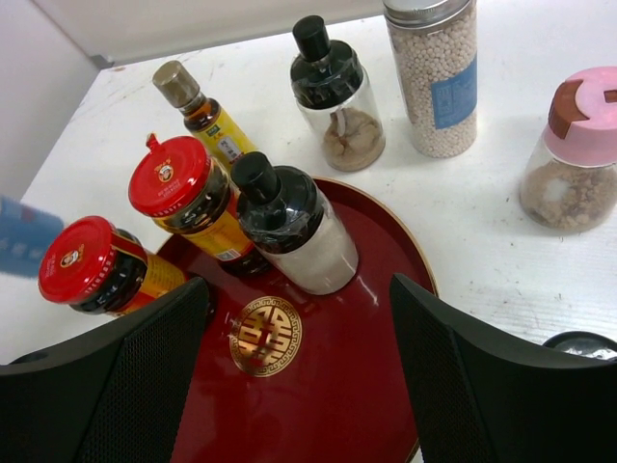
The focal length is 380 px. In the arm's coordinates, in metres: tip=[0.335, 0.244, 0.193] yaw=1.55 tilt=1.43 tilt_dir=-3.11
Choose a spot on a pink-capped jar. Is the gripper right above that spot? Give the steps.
Pink-capped jar: pixel (569, 187)
Where the gripper would land: (388, 369)
Error right in the picture ≈ 0.141 m
Error up in the picture ≈ 0.091 m
Picture right, in the arm's axes = (cos(yaw), sin(yaw)) = (cos(1.55), sin(1.55)) = (0.021, 1.000)
Picture up, in the arm's axes = (-sin(yaw), cos(yaw)) = (-1.000, 0.021)
Move = error right · picture right + error up · picture up = 0.141 · (0.021, 1.000) + 0.091 · (-1.000, 0.021) = (-0.088, 0.143) m
Target = tip + move = (0.335, 0.244) + (-0.088, 0.143) = (0.247, 0.387) m
Length of the move = √((-0.088)² + 0.143²) = 0.168 m
Lined up (within 0.02 m)? 0.168 ≥ 0.02, so no
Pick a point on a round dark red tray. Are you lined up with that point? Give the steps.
Round dark red tray: pixel (299, 381)
Where the gripper would land: (388, 369)
Error right in the picture ≈ -0.072 m
Error up in the picture ≈ -0.002 m
Picture right, in the arm's axes = (cos(yaw), sin(yaw)) = (cos(1.55), sin(1.55)) = (0.021, 1.000)
Picture up, in the arm's axes = (-sin(yaw), cos(yaw)) = (-1.000, 0.021)
Move = error right · picture right + error up · picture up = -0.072 · (0.021, 1.000) + (-0.002) · (-1.000, 0.021) = (0.000, -0.072) m
Target = tip + move = (0.335, 0.244) + (0.000, -0.072) = (0.335, 0.172) m
Length of the move = √(0.000² + (-0.072)²) = 0.072 m
Lined up (within 0.02 m)? 0.072 ≥ 0.02, so no
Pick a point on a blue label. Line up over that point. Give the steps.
Blue label: pixel (455, 95)
Where the gripper would land: (388, 369)
Error right in the picture ≈ 0.089 m
Error up in the picture ≈ 0.176 m
Picture right, in the arm's axes = (cos(yaw), sin(yaw)) = (cos(1.55), sin(1.55)) = (0.021, 1.000)
Picture up, in the arm's axes = (-sin(yaw), cos(yaw)) = (-1.000, 0.021)
Move = error right · picture right + error up · picture up = 0.089 · (0.021, 1.000) + 0.176 · (-1.000, 0.021) = (-0.174, 0.093) m
Target = tip + move = (0.335, 0.244) + (-0.174, 0.093) = (0.161, 0.337) m
Length of the move = √((-0.174)² + 0.093²) = 0.197 m
Already lined up (within 0.02 m)? 0.197 ≥ 0.02, so no
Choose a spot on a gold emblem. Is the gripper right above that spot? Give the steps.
Gold emblem: pixel (266, 332)
Where the gripper would land: (388, 369)
Error right in the picture ≈ -0.102 m
Error up in the picture ≈ 0.040 m
Picture right, in the arm's axes = (cos(yaw), sin(yaw)) = (cos(1.55), sin(1.55)) = (0.021, 1.000)
Picture up, in the arm's axes = (-sin(yaw), cos(yaw)) = (-1.000, 0.021)
Move = error right · picture right + error up · picture up = -0.102 · (0.021, 1.000) + 0.040 · (-1.000, 0.021) = (-0.042, -0.101) m
Target = tip + move = (0.335, 0.244) + (-0.042, -0.101) = (0.293, 0.143) m
Length of the move = √((-0.042)² + (-0.101)²) = 0.109 m
Lined up (within 0.02 m)? 0.109 ≥ 0.02, so no
